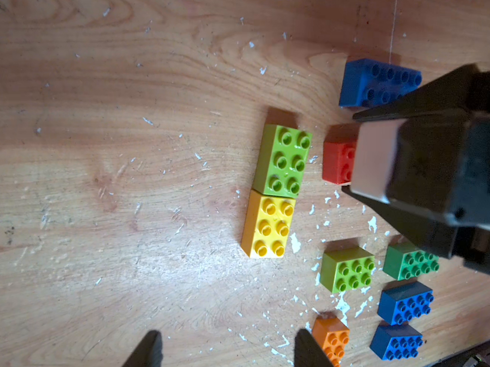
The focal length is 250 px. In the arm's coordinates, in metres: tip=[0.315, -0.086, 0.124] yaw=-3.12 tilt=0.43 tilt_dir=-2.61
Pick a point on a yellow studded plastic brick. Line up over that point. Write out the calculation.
Yellow studded plastic brick: pixel (270, 211)
Where the gripper would land: (174, 234)
Error right in the image: about 0.070 m
Error up in the image: about 0.015 m
Image right, in the arm's axes = (cos(yaw), sin(yaw)) = (cos(-3.12), sin(-3.12)) = (-1.000, -0.022)
Image up, in the arm's axes = (-sin(yaw), cos(yaw)) = (0.022, -1.000)
Move = error right * image right + error up * image up = 0.070 * (-1.000, -0.022) + 0.015 * (0.022, -1.000) = (-0.070, -0.017) m
Goal = tip + move = (0.315, -0.086) + (-0.070, -0.017) = (0.245, -0.103) m
Length of the move = sqrt((-0.070)^2 + (-0.017)^2) = 0.072 m
Lined up before moving (within 0.02 m)? 0.072 >= 0.02, so no
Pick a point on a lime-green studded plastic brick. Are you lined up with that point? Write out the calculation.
Lime-green studded plastic brick: pixel (284, 143)
Where the gripper would land: (174, 234)
Error right in the image: about 0.079 m
Error up in the image: about 0.063 m
Image right, in the arm's axes = (cos(yaw), sin(yaw)) = (cos(-3.12), sin(-3.12)) = (-1.000, -0.022)
Image up, in the arm's axes = (-sin(yaw), cos(yaw)) = (0.022, -1.000)
Move = error right * image right + error up * image up = 0.079 * (-1.000, -0.022) + 0.063 * (0.022, -1.000) = (-0.078, -0.065) m
Goal = tip + move = (0.315, -0.086) + (-0.078, -0.065) = (0.237, -0.151) m
Length of the move = sqrt((-0.078)^2 + (-0.065)^2) = 0.102 m
Lined up (within 0.02 m)? 0.102 >= 0.02, so no
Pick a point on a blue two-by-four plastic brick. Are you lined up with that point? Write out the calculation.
Blue two-by-four plastic brick: pixel (404, 303)
Where the gripper would land: (174, 234)
Error right in the image: about 0.256 m
Error up in the image: about -0.112 m
Image right, in the arm's axes = (cos(yaw), sin(yaw)) = (cos(-3.12), sin(-3.12)) = (-1.000, -0.022)
Image up, in the arm's axes = (-sin(yaw), cos(yaw)) = (0.022, -1.000)
Move = error right * image right + error up * image up = 0.256 * (-1.000, -0.022) + (-0.112) * (0.022, -1.000) = (-0.258, 0.106) m
Goal = tip + move = (0.315, -0.086) + (-0.258, 0.106) = (0.057, 0.020) m
Length of the move = sqrt((-0.258)^2 + 0.106^2) = 0.279 m
Lined up (within 0.02 m)? 0.279 >= 0.02, so no
